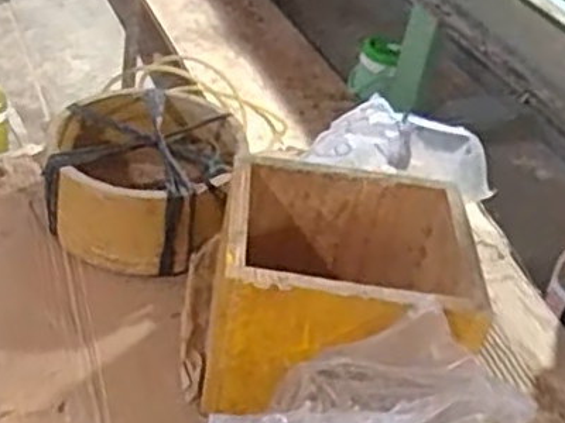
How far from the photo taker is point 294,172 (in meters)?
0.830

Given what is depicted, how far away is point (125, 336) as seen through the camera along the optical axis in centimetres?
85.9

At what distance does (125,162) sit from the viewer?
1.075m

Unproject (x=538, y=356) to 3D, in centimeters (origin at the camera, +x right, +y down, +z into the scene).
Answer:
(25.7, 14.9, 95.6)

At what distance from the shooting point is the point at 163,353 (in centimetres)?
82.4

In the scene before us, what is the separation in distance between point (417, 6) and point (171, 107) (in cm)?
179.5

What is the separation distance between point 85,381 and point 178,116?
1.094ft

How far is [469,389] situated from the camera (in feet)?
2.347

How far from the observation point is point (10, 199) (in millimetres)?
991

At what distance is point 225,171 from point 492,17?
5.350 ft

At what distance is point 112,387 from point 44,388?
0.213 ft

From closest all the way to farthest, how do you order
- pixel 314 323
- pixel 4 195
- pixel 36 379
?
1. pixel 314 323
2. pixel 36 379
3. pixel 4 195

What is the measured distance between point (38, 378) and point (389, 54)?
228.2cm

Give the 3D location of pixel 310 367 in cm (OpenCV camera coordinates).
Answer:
(1.8, 12.7, 72.2)

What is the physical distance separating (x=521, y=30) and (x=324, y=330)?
5.614 feet

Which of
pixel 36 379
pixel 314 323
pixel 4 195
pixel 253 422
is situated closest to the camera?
pixel 253 422

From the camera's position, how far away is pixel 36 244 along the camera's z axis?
0.918 metres

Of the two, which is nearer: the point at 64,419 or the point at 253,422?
the point at 253,422

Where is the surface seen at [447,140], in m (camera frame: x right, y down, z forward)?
(0.179, -0.082, 1.021)

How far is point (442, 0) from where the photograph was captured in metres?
2.577

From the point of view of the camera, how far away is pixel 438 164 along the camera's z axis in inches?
40.81

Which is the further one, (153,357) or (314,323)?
(153,357)
